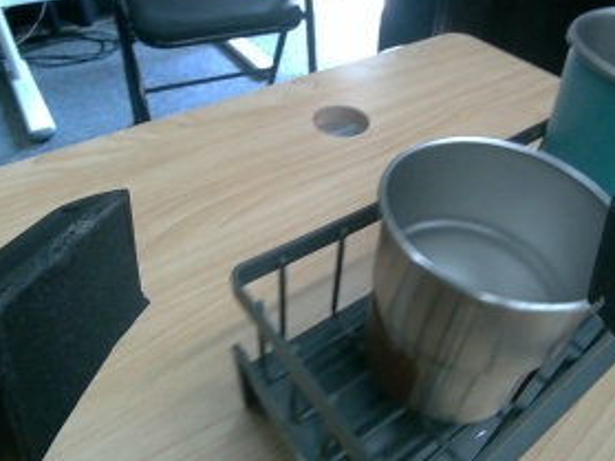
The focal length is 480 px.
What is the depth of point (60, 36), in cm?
181.6
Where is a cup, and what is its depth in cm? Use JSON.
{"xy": [492, 212], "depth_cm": 19.2}
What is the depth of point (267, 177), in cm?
36.0
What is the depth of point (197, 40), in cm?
100.2
